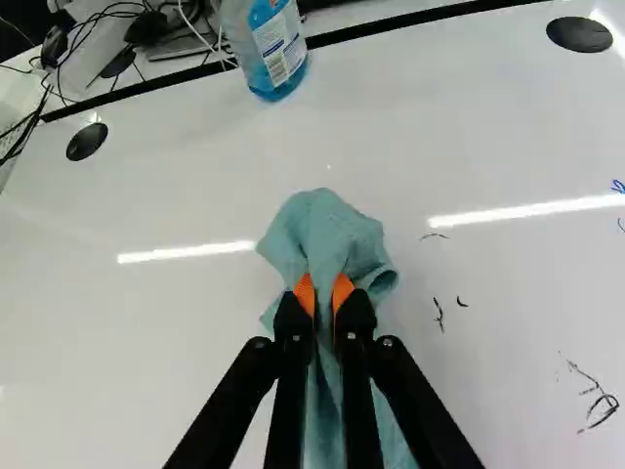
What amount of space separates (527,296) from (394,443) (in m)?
0.179

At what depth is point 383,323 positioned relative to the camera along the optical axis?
22.7 cm

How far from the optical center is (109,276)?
30.2cm

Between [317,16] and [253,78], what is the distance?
0.223m

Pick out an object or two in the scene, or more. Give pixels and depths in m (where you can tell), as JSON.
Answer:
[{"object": "blue-green towel", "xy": [328, 230], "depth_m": 0.155}, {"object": "larger scribble", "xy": [600, 405]}]

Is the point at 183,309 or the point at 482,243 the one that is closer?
the point at 482,243

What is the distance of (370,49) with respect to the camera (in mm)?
375

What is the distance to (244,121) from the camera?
36.4cm

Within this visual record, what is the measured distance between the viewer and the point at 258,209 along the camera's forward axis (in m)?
0.300

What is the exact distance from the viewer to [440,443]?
0.264 ft

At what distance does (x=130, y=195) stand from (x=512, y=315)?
1.647 feet

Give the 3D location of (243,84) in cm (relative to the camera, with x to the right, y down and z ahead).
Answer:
(-13.5, -27.3, 39.8)

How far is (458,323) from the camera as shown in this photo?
0.710ft

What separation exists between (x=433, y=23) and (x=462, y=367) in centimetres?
50.4

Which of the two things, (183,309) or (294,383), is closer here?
(294,383)

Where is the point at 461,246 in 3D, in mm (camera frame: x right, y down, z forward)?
(145, 4, 241)

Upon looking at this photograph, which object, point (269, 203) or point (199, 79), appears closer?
point (269, 203)

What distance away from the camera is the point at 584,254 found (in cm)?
21.8
